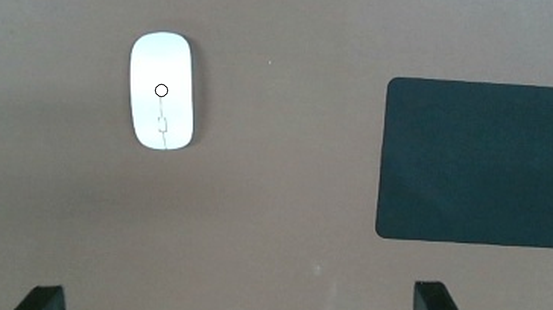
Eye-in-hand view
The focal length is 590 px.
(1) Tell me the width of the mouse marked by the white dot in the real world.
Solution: 0.059 m
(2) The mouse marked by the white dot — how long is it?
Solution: 0.113 m
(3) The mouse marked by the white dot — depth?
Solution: 0.559 m
